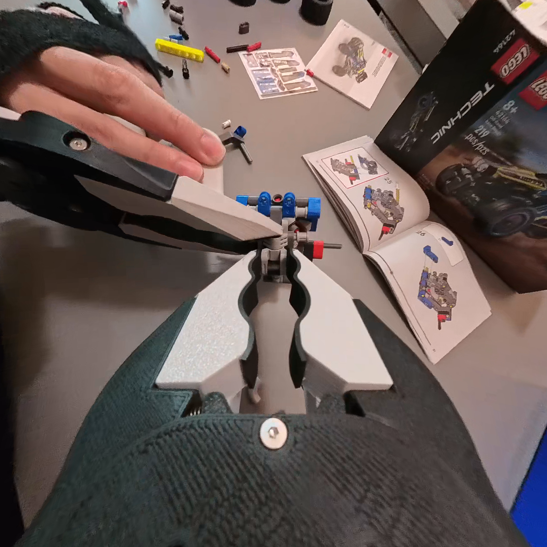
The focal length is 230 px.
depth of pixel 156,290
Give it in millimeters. 203 millimeters or so.
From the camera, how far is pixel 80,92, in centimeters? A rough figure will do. Pixel 80,92 sits about 11 centimeters away.
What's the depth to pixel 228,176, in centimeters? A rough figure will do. Depth: 25 centimeters.
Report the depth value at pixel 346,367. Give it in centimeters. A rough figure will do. I'd estimate 7 centimeters.
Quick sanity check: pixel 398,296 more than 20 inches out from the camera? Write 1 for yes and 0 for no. 0
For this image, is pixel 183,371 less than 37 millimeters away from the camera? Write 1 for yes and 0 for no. 0
